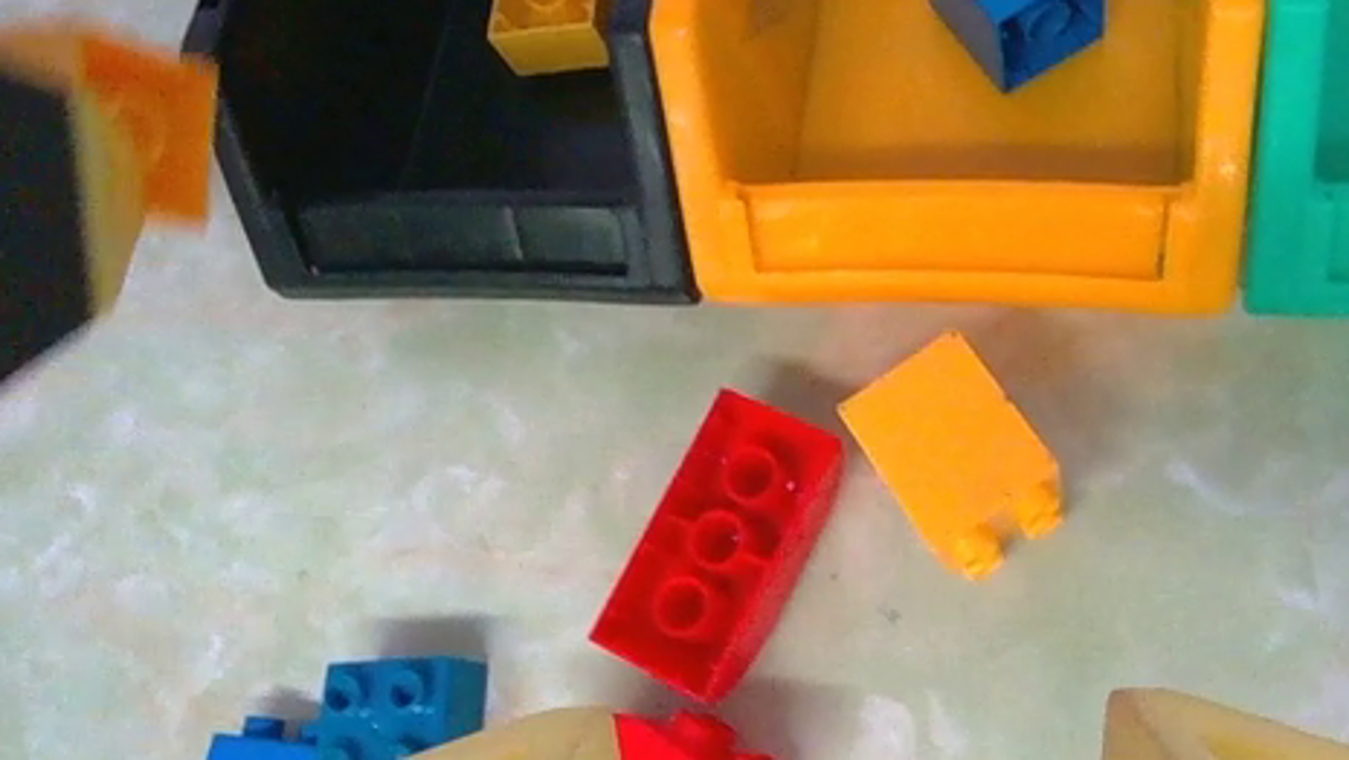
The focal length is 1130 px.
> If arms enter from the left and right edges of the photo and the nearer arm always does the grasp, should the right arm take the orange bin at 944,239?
yes
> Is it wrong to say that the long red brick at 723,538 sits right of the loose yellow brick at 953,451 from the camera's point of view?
yes
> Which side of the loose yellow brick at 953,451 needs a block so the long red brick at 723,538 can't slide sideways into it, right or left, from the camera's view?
left
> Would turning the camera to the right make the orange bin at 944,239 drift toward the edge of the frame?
no
